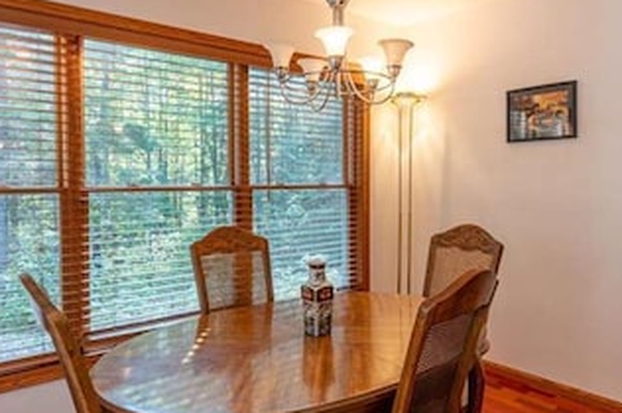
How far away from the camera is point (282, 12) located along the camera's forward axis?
3.46 metres

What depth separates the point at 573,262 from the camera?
318 cm

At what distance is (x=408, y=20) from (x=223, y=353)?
308cm

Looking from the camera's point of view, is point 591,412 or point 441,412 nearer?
point 441,412

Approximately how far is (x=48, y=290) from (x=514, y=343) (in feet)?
9.28

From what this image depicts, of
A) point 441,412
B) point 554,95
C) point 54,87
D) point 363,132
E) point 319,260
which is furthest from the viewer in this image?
point 363,132

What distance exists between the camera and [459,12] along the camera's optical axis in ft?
12.2

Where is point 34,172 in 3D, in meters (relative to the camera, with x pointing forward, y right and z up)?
(2.64, -1.32, 0.17)

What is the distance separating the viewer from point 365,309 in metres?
2.40

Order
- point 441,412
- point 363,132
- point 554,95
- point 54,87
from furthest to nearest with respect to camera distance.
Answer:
1. point 363,132
2. point 554,95
3. point 54,87
4. point 441,412

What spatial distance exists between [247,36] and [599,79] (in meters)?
2.12

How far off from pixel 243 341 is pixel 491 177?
2.29m

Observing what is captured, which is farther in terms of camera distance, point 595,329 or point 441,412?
point 595,329

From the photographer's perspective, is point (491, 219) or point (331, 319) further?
point (491, 219)

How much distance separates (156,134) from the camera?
3018mm

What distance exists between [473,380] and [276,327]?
0.82 meters

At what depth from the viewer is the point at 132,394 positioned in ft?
5.09

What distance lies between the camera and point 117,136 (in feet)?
9.45

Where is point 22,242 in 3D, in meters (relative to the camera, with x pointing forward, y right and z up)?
(2.63, -1.37, -0.17)

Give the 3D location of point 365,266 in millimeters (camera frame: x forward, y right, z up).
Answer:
(4088, 427, -454)

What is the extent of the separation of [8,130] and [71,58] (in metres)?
0.47

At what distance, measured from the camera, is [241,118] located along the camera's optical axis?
3.35m

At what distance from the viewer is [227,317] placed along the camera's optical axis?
7.67ft
